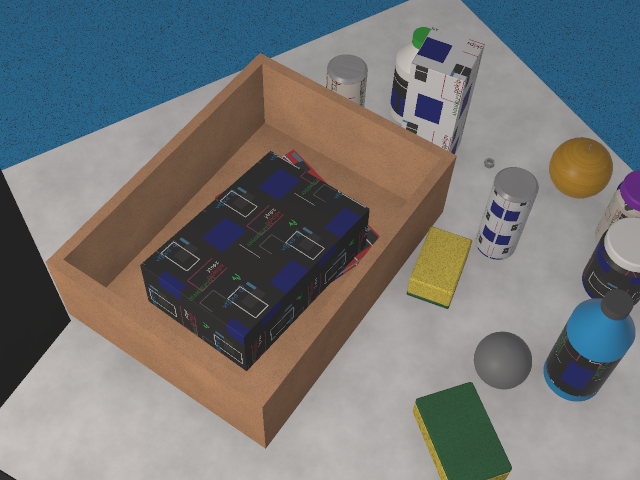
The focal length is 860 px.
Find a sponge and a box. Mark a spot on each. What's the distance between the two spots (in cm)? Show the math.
Sponge: at (461, 435), depth ≈ 95.2 cm
Box: at (442, 87), depth ≈ 105.1 cm
Difference across the image ≈ 40.1 cm
Depth difference = 105.1 − 95.2 = 9.9 cm
Distance = √(difference across the image² + depth difference²) = √(40.1² + 9.9²) = 41.3 cm
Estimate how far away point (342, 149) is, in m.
1.17
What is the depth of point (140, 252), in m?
1.11
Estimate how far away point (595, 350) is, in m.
0.91
